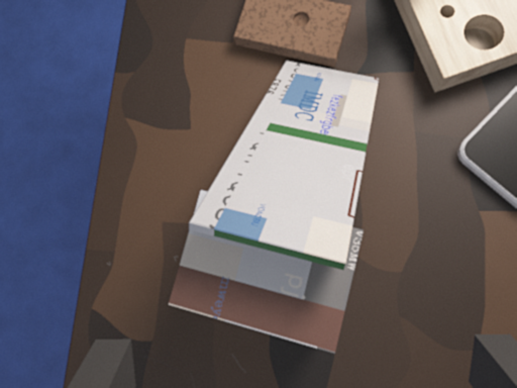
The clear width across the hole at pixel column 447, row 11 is 0.010 m.
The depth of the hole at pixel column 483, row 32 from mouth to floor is 0.017 m.
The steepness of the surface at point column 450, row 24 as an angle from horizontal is 0°.
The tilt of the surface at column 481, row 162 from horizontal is 2°.
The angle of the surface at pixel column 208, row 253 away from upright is 90°.
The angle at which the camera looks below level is 78°.
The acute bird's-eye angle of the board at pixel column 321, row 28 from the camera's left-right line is 17°.
